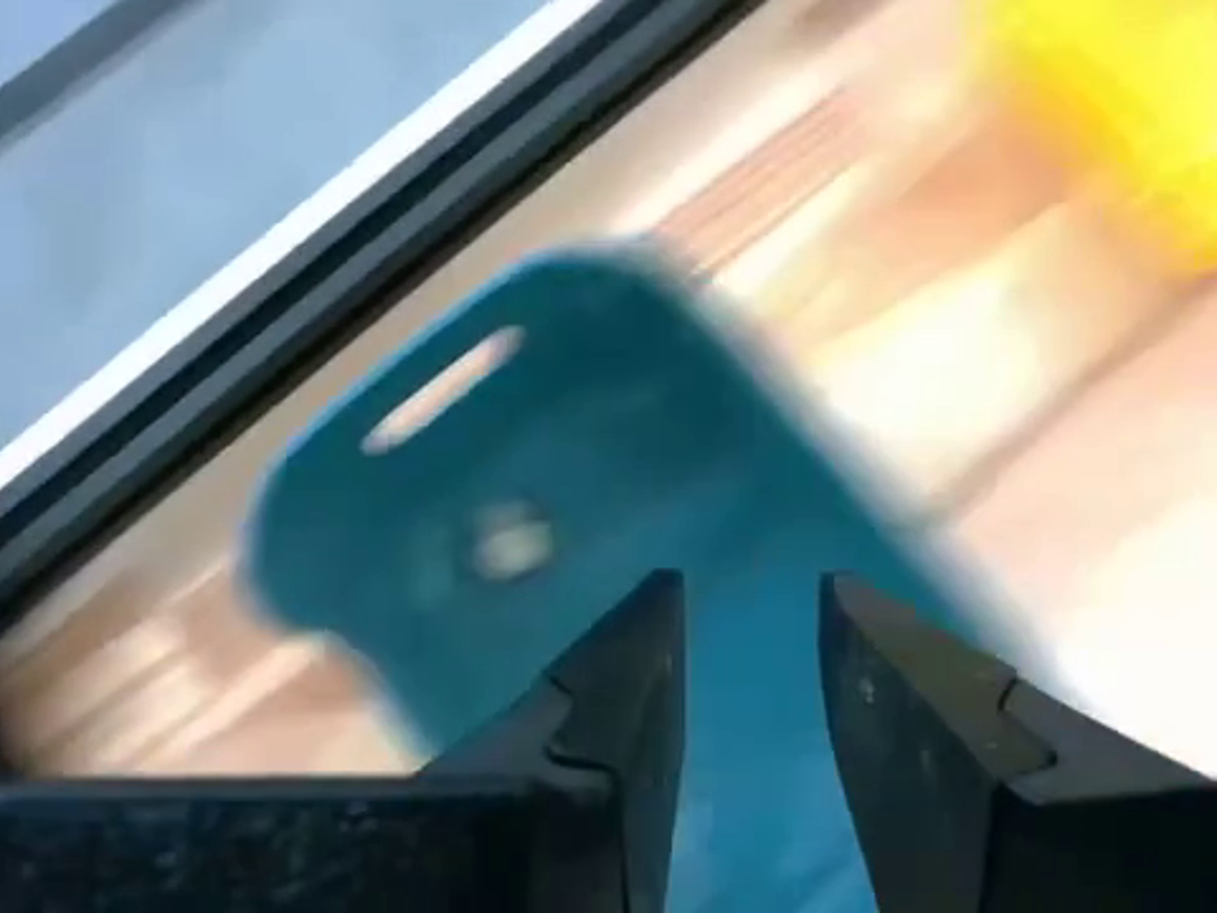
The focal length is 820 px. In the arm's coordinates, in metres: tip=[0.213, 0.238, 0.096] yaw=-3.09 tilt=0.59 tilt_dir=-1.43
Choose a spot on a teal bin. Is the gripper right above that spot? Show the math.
Teal bin: pixel (594, 457)
Spot straight below the gripper: (748, 634)
Gap right in the image: about -0.038 m
Gap up in the image: about 0.044 m
Image right, in the arm's axes = (cos(yaw), sin(yaw)) = (cos(-3.09), sin(-3.09)) = (-0.999, -0.052)
Image up, in the arm's axes = (-sin(yaw), cos(yaw)) = (0.052, -0.999)
Move = gap right * image right + gap up * image up = -0.038 * (-0.999, -0.052) + 0.044 * (0.052, -0.999) = (0.040, -0.042) m
Goal = tip + move = (0.213, 0.238) + (0.040, -0.042) = (0.253, 0.196) m
Length of the move = sqrt(0.040^2 + (-0.042)^2) = 0.058 m
Lined up (within 0.02 m)? 0.058 >= 0.02, so no
